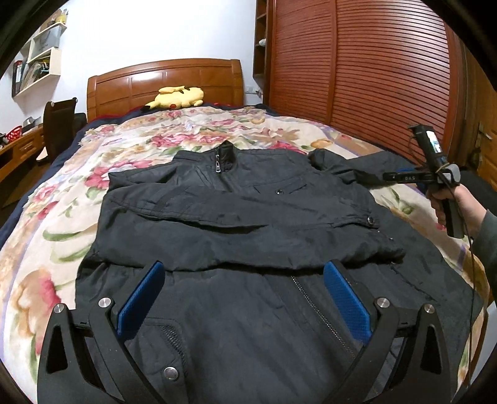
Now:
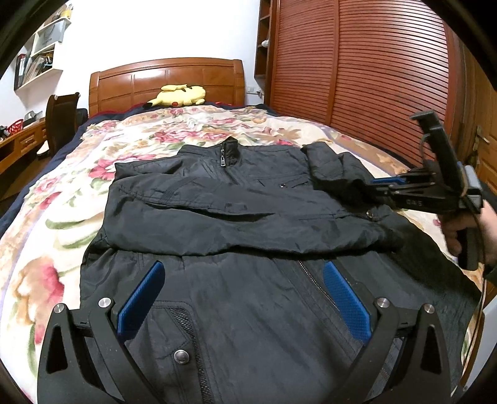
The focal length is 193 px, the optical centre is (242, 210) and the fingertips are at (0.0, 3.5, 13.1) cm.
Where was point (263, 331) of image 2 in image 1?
[251, 349]
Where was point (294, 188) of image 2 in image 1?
[291, 194]
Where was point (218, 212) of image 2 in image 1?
[209, 224]
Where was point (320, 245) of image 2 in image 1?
[314, 260]
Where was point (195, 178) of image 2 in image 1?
[188, 186]
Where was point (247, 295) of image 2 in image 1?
[236, 313]
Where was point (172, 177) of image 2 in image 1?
[165, 186]
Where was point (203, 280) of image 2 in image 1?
[193, 297]
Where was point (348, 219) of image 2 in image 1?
[346, 229]
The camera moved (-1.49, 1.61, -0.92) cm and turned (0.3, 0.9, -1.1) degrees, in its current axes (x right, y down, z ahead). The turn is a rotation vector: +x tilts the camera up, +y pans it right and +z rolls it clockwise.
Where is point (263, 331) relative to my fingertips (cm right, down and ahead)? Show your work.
In image 1: (251, 349)
Lens distortion: too large to triangulate
Depth: about 13.9 cm
Right of the camera: about 1.8 cm
Down from the camera: about 10.3 cm
Offset = (right, down, depth) - fingertips = (1.8, 10.3, 13.9) - (0.0, 3.5, 13.1) = (1.8, 6.8, 0.8) cm
Between the fingers? no
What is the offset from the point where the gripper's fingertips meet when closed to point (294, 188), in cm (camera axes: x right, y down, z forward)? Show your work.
In image 1: (291, 194)
Lens distortion: small
Corrected for the turn = (291, 194) rotated by (-0.3, -0.9, 1.1) degrees = (288, 196)
Parallax in y = 196 - 188 = 8 px, too small to triangulate
Depth: about 34.2 cm
Right of the camera: about 9.5 cm
Down from the camera: about -3.9 cm
Offset = (right, down, depth) - fingertips = (9.5, -3.9, 34.2) - (0.0, 3.5, 13.1) = (9.5, -7.4, 21.1) cm
Between the fingers? no
